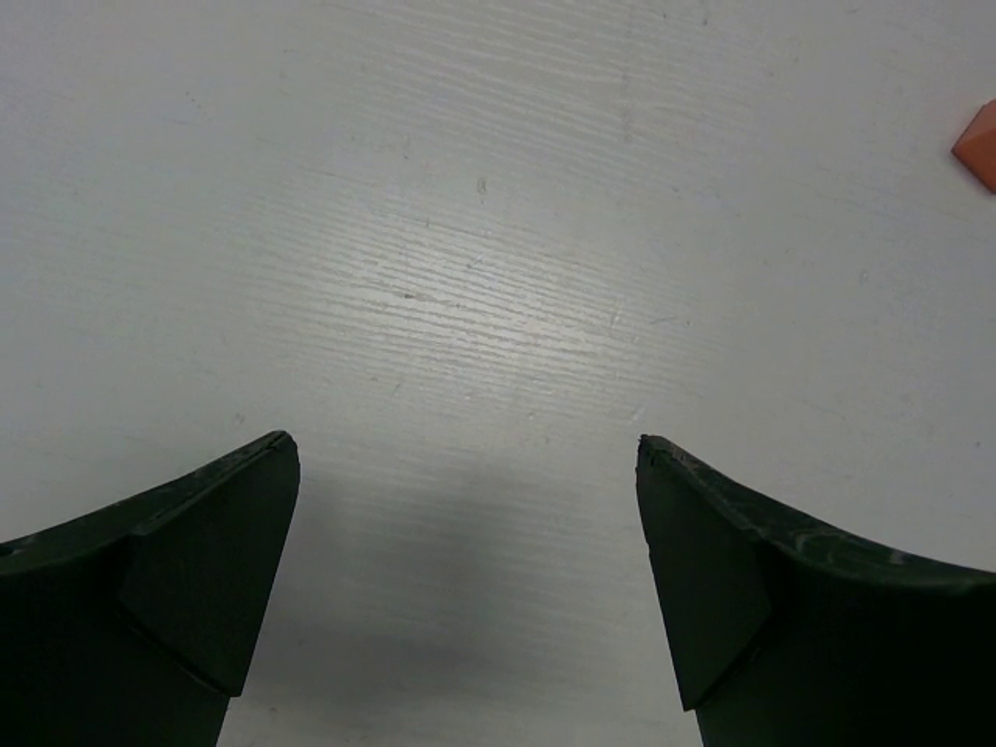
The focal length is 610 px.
In the left-right direction, the orange-red block near x=970, y=148 is displaced from the claw by 21.4 cm right.
The gripper's remaining advance to be level with the orange-red block near x=970, y=148 is 16.3 cm.
